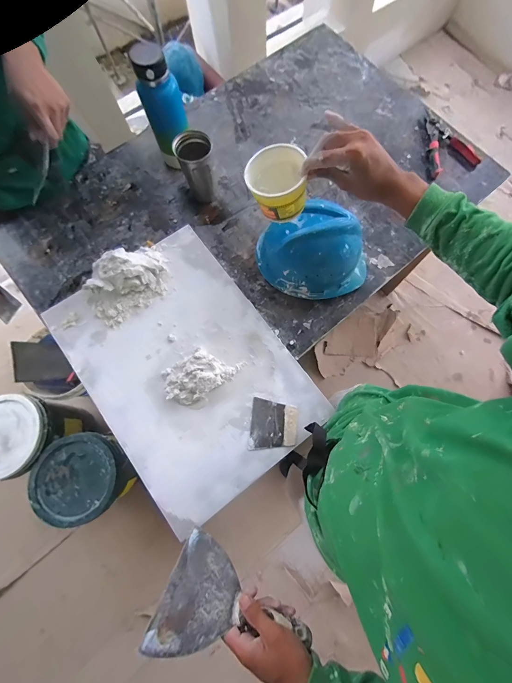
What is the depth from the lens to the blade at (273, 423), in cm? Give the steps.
Opposite edges: (257, 396), (257, 450)
Real size across the view ≈ 11.8 cm
Size in the image = 450 − 396 = 54 px
Focal length ≈ 290 px
Depth = focal length × real size ÷ size in the image = 290 × 11.8 ÷ 54 = 63.4 cm
